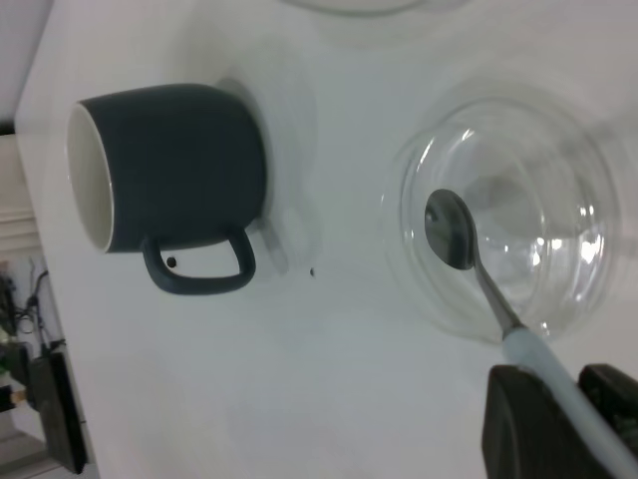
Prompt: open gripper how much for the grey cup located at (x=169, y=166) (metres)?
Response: 0.112 metres

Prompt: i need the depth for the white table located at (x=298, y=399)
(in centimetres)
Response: 36.5 centimetres

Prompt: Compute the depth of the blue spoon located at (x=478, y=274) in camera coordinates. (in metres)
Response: 0.226 metres

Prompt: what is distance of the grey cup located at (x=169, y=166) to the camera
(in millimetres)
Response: 306 millimetres

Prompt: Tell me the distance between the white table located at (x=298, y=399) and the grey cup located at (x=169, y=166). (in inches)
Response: 6.2 inches

